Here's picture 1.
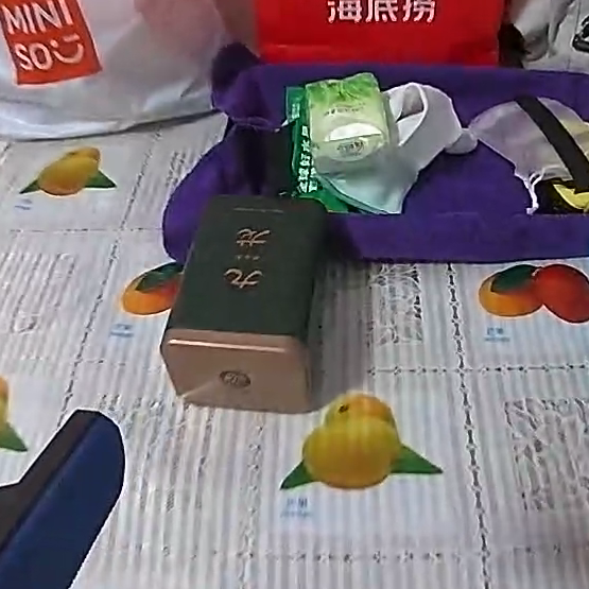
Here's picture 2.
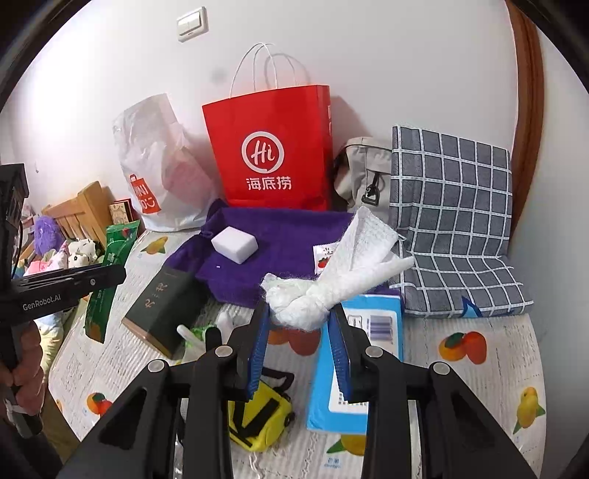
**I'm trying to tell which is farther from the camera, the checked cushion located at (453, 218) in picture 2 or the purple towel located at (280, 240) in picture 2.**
I think the purple towel.

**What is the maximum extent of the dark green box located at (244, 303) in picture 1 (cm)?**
Somewhere around 13.2 cm.

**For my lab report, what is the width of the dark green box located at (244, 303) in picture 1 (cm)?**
The dark green box located at (244, 303) in picture 1: about 7.6 cm.

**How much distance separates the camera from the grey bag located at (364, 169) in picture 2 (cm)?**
It's roughly 39.0 cm from the lens.

